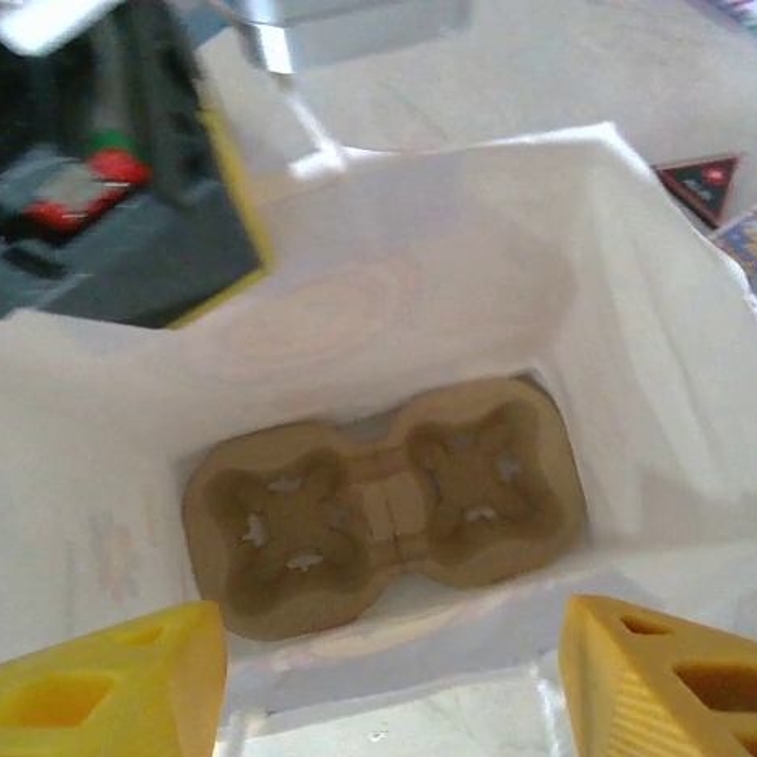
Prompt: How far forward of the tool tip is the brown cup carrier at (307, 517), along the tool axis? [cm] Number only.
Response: 24

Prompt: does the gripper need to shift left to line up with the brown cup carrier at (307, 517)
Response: yes

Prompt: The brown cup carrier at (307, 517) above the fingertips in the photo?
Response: yes

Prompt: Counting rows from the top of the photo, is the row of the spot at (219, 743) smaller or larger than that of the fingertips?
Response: larger

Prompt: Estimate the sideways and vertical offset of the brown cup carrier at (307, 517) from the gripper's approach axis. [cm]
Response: left by 5; down by 16

